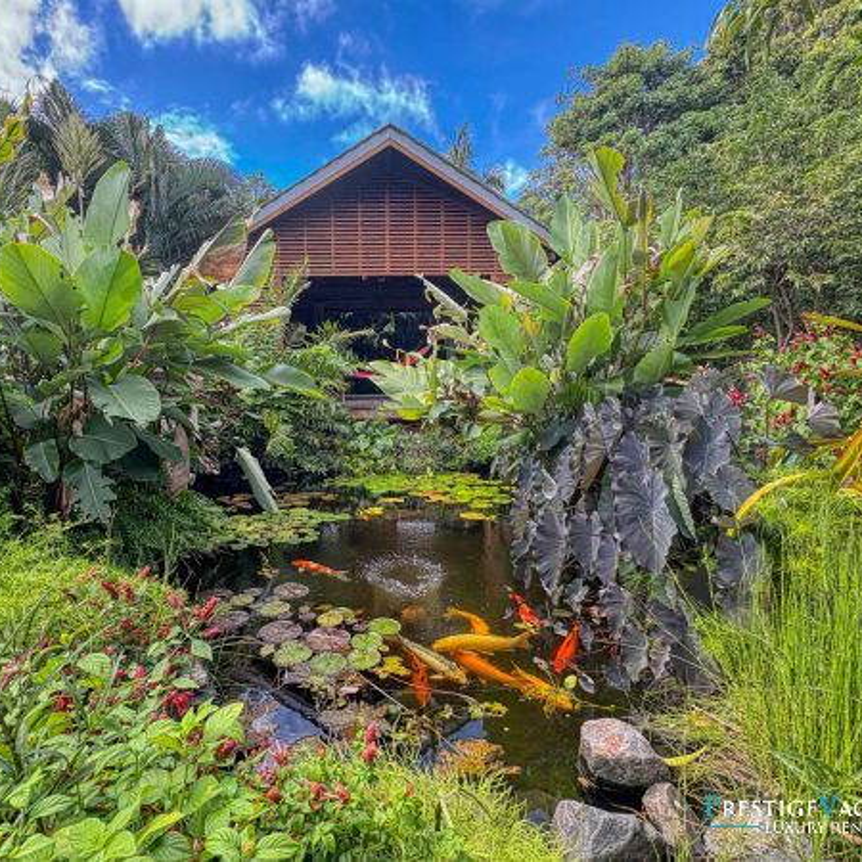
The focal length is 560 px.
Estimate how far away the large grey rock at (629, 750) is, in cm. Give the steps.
Endpoints: (580, 765), (668, 765)
True size ≈ 27.0 cm
Size in pixels = 668 - 580 = 88 px
Distance = focal length * true size / size in pixels = 560 * 27.0 / 88 = 171.8 cm
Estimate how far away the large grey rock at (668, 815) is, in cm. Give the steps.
Endpoints: (650, 785), (690, 846)
True size ≈ 20.2 cm
Size in pixels = sqrt((690 - 650)^2 + (846 - 785)^2) = 73 px
Distance = focal length * true size / size in pixels = 560 * 20.2 / 73 = 155.0 cm
